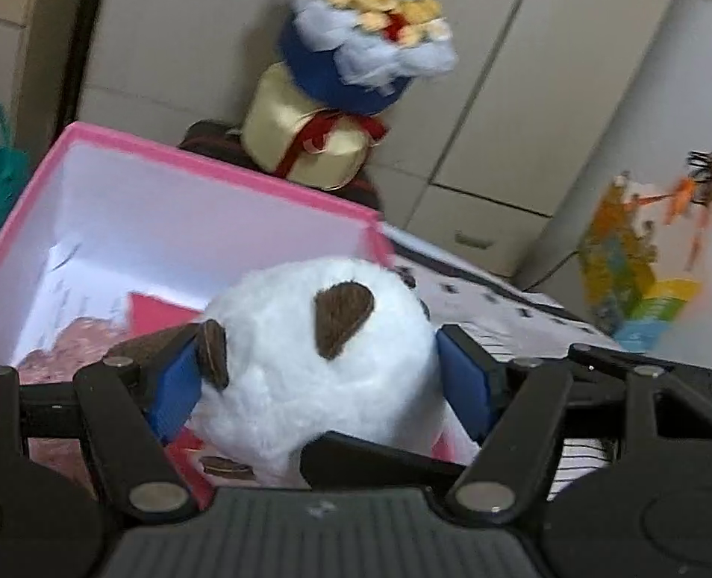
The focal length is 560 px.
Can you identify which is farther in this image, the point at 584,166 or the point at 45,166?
the point at 584,166

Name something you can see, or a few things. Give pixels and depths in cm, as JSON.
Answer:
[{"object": "pink box", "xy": [193, 194], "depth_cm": 33.1}, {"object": "panda plush", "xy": [313, 358], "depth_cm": 14.2}]

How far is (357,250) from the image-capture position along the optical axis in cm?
36.7

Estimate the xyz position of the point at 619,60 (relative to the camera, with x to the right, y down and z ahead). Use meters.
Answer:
(0.565, -0.458, 1.010)

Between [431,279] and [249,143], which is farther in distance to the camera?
[249,143]

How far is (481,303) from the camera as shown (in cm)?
55.4

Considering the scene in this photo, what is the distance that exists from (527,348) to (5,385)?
50.1cm

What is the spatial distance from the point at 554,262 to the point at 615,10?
0.581m

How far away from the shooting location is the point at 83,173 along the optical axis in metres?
0.310

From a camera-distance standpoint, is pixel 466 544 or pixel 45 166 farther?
pixel 45 166

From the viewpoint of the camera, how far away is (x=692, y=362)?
807mm

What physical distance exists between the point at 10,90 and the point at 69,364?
99.9cm

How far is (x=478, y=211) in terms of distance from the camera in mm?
1204

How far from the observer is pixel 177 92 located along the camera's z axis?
902mm

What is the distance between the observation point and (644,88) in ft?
3.440

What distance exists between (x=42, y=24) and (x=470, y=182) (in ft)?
3.126

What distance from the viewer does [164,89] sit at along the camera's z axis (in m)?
0.895

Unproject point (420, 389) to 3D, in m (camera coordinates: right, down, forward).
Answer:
(0.017, 0.027, 0.149)
